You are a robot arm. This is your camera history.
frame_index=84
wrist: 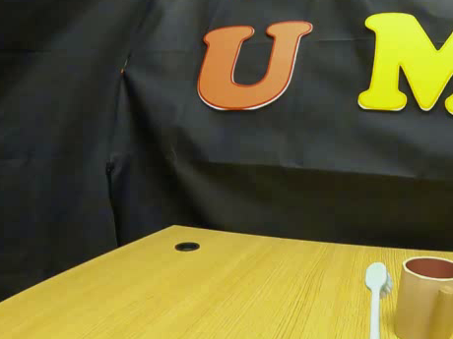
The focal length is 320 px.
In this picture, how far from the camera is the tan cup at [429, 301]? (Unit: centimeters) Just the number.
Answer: 23.3
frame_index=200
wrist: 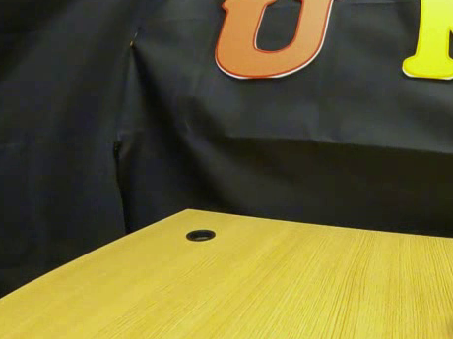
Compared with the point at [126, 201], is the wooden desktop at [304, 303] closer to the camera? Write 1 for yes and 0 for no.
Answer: 1
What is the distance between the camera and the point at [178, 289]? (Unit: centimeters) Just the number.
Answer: 35.6
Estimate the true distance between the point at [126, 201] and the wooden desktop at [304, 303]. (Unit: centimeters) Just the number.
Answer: 58.1
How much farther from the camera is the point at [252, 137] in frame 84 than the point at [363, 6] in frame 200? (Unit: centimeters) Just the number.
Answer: 19.4
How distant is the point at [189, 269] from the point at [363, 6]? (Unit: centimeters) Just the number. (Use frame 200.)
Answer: 62.0
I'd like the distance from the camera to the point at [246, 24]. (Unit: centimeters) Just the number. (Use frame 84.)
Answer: 76.8
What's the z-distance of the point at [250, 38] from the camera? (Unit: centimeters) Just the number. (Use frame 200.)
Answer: 64.2
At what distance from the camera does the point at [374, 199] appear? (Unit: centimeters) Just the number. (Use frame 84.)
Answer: 59.7
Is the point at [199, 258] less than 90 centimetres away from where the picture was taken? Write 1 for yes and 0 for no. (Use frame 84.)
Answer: 1
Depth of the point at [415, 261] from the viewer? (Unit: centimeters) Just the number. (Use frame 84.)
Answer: 28.6
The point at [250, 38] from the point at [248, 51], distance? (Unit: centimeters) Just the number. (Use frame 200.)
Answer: 3.6
